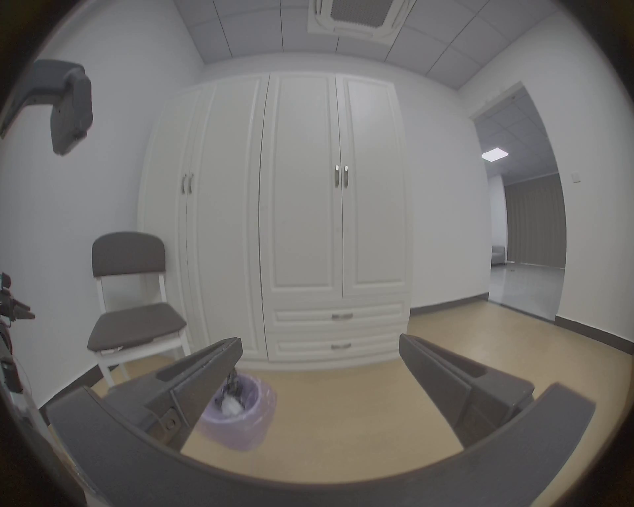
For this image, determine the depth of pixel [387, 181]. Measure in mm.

809 mm

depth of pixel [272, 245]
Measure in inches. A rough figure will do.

31 in

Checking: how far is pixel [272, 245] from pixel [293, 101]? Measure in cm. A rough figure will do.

80 cm

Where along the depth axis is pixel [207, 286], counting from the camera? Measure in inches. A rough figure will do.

31 in

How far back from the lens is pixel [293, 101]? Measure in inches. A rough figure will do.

29 in

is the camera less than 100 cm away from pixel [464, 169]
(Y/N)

N

